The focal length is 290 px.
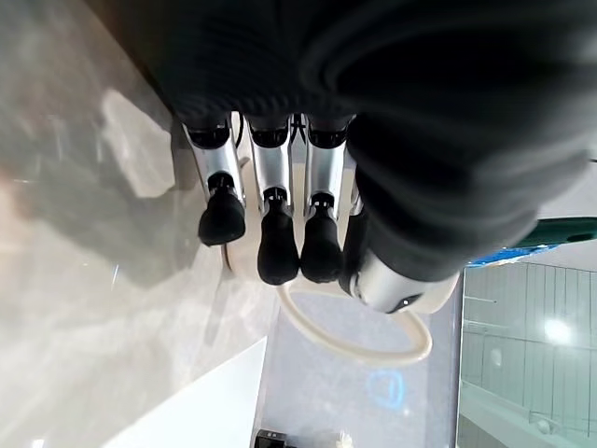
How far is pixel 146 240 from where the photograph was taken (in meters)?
0.102

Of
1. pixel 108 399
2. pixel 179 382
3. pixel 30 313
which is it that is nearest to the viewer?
pixel 30 313

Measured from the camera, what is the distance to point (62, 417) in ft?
0.253

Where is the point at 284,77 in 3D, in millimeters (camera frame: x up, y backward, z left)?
(37, -65, 4)

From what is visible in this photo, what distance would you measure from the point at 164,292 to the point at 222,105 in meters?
0.080

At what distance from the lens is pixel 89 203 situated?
7.5 cm

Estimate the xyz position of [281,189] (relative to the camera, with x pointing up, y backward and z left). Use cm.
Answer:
(2.6, -14.6, 1.2)

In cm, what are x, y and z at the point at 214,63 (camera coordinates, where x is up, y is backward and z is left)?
(4.2, -6.8, 2.1)

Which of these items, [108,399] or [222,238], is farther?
[222,238]

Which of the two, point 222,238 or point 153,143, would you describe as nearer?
point 153,143

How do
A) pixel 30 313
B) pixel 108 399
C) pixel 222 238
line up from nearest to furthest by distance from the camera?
1. pixel 30 313
2. pixel 108 399
3. pixel 222 238

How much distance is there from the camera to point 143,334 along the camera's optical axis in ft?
0.360

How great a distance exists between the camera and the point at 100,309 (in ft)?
0.279

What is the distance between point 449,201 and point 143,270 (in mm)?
99

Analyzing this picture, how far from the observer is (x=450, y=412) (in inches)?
18.88

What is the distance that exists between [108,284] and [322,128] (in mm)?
93

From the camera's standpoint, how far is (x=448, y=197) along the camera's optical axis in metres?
0.062

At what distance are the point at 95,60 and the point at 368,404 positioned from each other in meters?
0.537

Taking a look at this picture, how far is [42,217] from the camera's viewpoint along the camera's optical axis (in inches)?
2.47

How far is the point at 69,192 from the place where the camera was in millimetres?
68

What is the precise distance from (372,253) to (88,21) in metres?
0.098

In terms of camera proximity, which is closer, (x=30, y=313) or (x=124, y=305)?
(x=30, y=313)

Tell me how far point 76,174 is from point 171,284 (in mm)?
66
